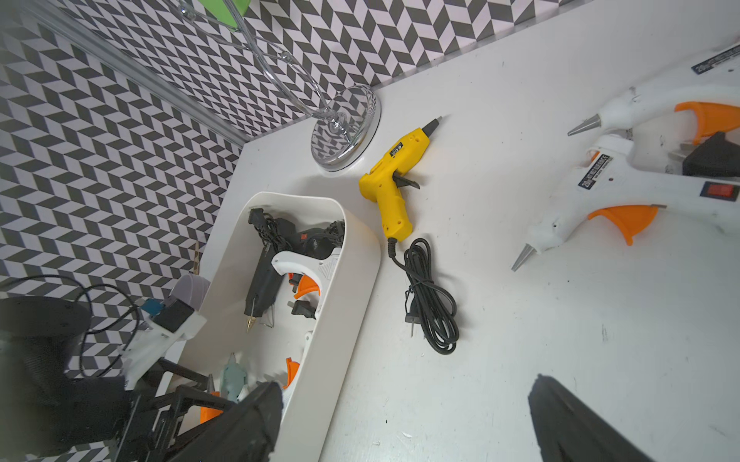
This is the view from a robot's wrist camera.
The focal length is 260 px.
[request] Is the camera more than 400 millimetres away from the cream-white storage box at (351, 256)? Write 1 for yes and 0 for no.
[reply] 0
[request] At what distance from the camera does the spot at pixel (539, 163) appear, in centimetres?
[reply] about 25.1 centimetres
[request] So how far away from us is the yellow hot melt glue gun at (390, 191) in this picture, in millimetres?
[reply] about 311 millimetres
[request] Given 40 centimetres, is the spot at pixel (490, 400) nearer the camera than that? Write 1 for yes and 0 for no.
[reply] 1
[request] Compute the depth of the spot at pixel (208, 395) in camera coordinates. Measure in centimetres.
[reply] about 29.8 centimetres
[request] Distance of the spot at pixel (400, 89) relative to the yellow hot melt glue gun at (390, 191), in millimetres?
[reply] about 182 millimetres
